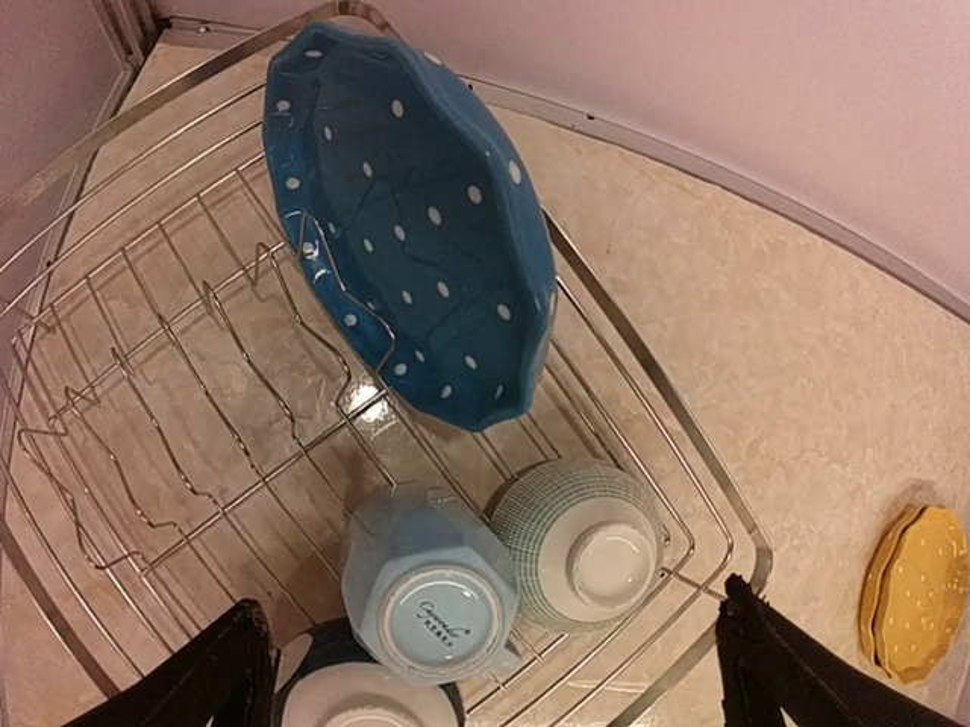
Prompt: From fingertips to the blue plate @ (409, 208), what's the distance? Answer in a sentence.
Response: From the fingertips, the distance to the blue plate @ (409, 208) comes to 6.7 inches.

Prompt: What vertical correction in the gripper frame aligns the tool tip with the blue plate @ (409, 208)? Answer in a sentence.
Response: The gripper's vertical error to the blue plate @ (409, 208), expressed in its own frame, is 2.0 inches up.

